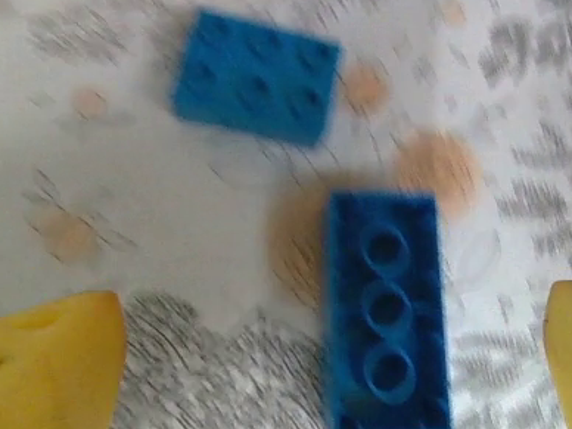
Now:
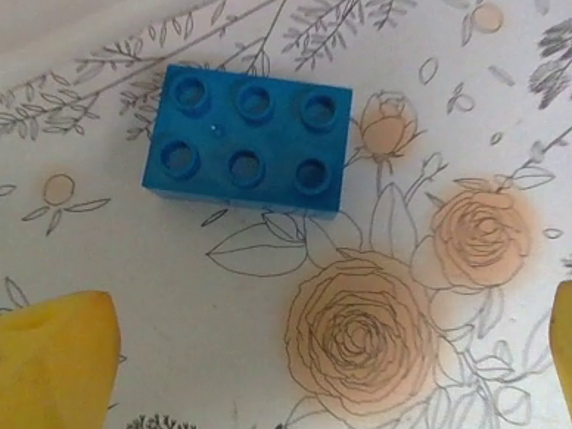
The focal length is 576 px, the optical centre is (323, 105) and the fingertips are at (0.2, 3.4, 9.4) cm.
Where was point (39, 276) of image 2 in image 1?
[67, 174]
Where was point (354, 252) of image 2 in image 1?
[330, 177]
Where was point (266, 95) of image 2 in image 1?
[276, 39]
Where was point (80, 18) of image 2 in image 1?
out of view
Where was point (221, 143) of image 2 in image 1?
[238, 73]
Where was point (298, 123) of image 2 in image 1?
[300, 65]
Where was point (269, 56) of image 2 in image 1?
[272, 15]
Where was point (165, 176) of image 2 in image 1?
[190, 93]
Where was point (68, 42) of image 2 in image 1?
out of view
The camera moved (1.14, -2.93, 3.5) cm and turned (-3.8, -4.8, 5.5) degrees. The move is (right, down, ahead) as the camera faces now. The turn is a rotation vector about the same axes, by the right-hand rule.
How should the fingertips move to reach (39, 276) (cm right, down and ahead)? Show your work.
In image 1: (67, 174)
Lens distortion: small
Corrected for the turn = (67, 174) rotated by (3.8, 4.8, -5.5) degrees = (130, 155)
Parallax in y = 155 - 276 = -121 px
Pixels from centre = 155 - 105 = 50 px
Depth = (focal length * move down - pixels from centre * move ahead) / parallax = (576 * (-2.93) - 50 * 3.5) / (-121) = (-1687.68 - 175) / (-121) = -1862.68 / (-121) = 15.4 cm
Right of the camera = (x - centre x) * depth / focal length = (39 - 323) * 15.4 / 576 = -7.6 cm
Down from the camera = (y - centre y) * depth / focal length = (276 - 105) * 15.4 / 576 = 4.6 cm
From the fingertips = (right, down, depth) - fingertips = (-7.6, 4.6, 15.4) - (0.2, 3.4, 9.4) = (-7.8, 1.2, 6.0) cm
If I closed now, would that point be between the fingertips? no
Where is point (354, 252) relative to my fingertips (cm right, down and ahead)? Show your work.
In image 1: (330, 177)
Lens distortion: small
Corrected for the turn = (330, 177) rotated by (3.8, 4.8, -5.5) degrees = (383, 135)
Parallax in y = 135 - 252 = -117 px
Pixels from centre = 135 - 105 = 30 px
Depth = (focal length * move down - pixels from centre * move ahead) / parallax = (576 * (-2.93) - 30 * 3.5) / (-117) = (-1687.68 - 105) / (-117) = -1792.68 / (-117) = 15.3 cm
Right of the camera = (x - centre x) * depth / focal length = (354 - 323) * 15.3 / 576 = 0.8 cm
Down from the camera = (y - centre y) * depth / focal length = (252 - 105) * 15.3 / 576 = 3.9 cm
From the fingertips = (right, down, depth) - fingertips = (0.8, 3.9, 15.3) - (0.2, 3.4, 9.4) = (0.6, 0.5, 5.9) cm
If I closed now, would that point be between the fingertips? no
